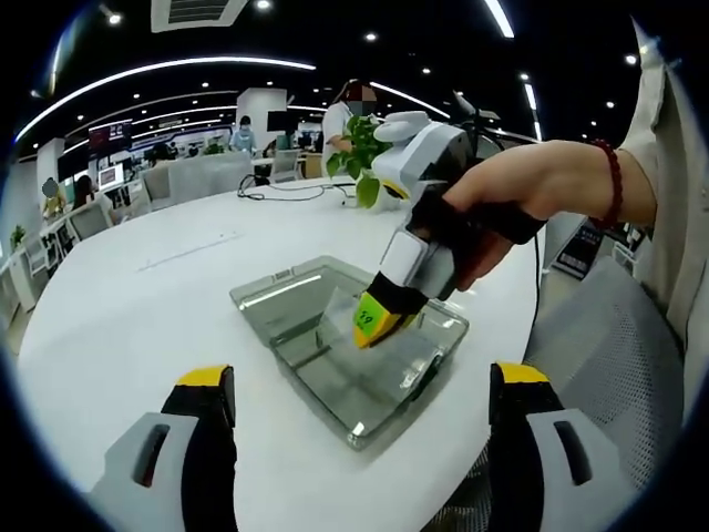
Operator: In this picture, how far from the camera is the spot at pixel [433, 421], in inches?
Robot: 6.5 in
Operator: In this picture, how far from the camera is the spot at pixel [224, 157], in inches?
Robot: 36.4 in
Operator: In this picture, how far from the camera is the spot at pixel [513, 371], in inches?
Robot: 3.1 in
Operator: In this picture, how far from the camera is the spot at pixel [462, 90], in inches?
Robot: 143.1 in
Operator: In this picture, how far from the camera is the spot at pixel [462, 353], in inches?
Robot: 9.4 in
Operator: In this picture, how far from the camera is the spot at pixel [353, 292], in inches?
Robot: 11.4 in
